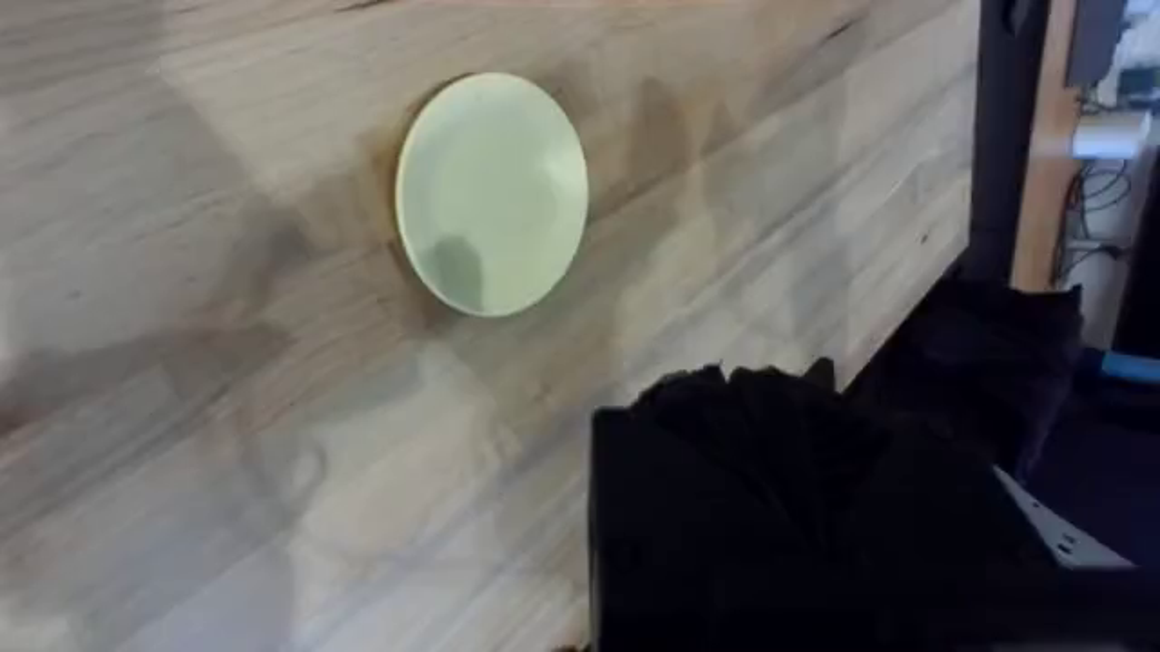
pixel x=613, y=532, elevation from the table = 20.5 centimetres.
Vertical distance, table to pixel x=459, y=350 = 0.0 centimetres.
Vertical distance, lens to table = 26.8 centimetres.
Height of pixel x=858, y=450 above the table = 22.2 centimetres.
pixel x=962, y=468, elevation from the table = 23.8 centimetres.
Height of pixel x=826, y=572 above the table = 23.6 centimetres.
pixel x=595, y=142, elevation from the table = 0.0 centimetres.
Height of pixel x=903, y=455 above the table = 22.9 centimetres.
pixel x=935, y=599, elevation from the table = 24.8 centimetres.
